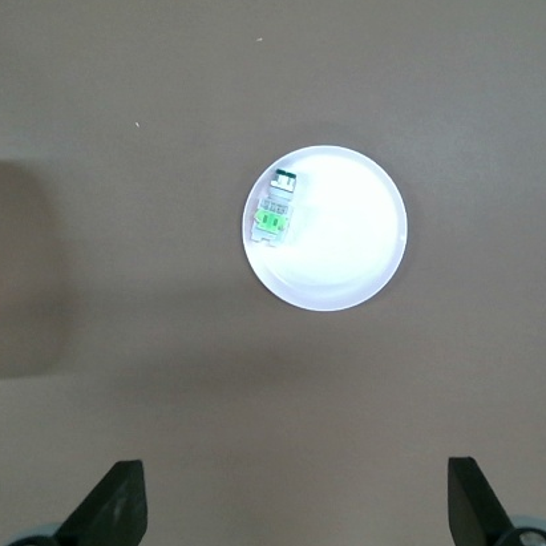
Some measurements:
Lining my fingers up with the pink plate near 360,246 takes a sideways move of 4.9 centimetres right.
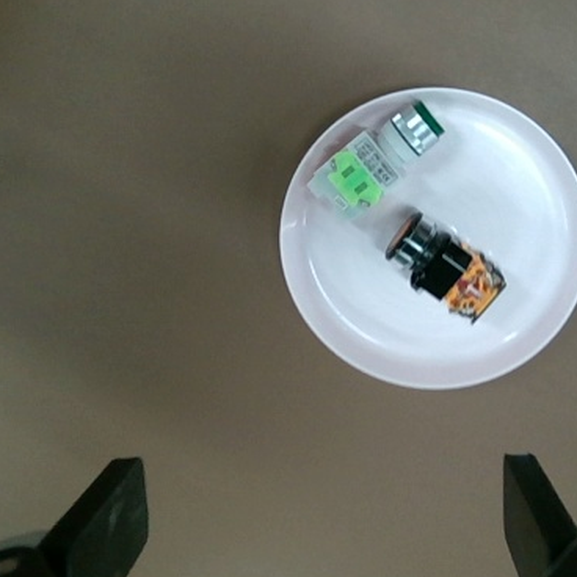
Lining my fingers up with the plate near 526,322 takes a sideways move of 11.4 centimetres right.
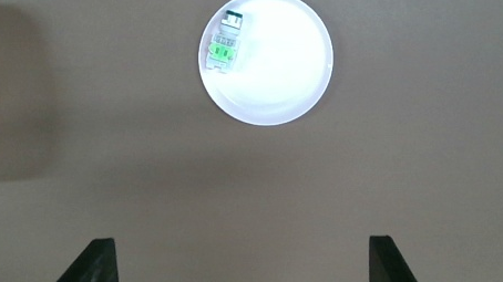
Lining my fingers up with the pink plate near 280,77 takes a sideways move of 2.8 centimetres right.
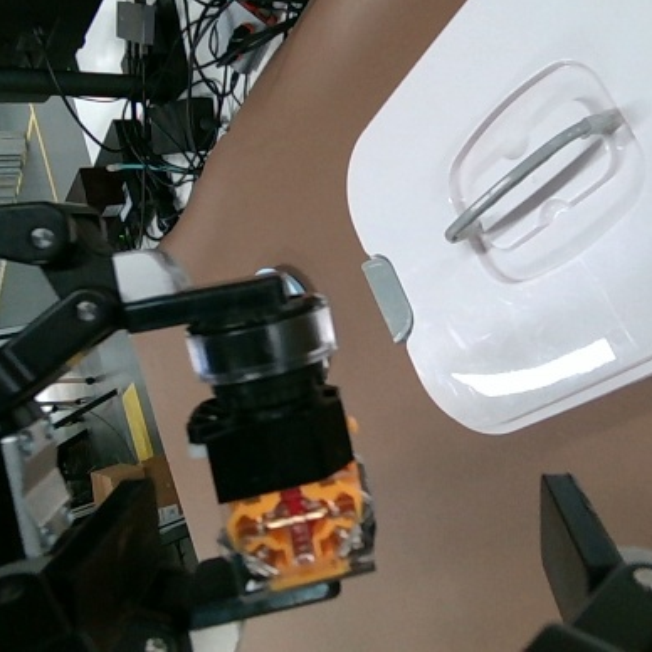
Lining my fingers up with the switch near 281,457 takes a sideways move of 1.6 centimetres left.
